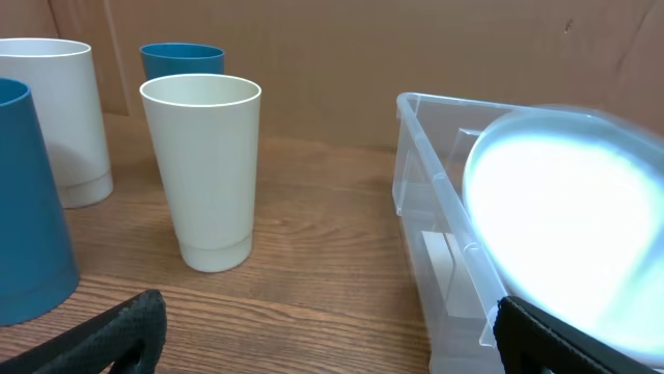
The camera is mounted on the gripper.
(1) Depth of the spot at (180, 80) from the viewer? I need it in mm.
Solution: 286
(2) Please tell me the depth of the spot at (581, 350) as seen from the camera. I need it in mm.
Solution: 65
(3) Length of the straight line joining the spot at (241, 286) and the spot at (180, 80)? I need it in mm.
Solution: 190
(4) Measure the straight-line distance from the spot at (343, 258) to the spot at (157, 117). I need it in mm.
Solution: 221
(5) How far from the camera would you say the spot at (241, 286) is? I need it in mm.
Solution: 312
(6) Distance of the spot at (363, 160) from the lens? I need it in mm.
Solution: 571
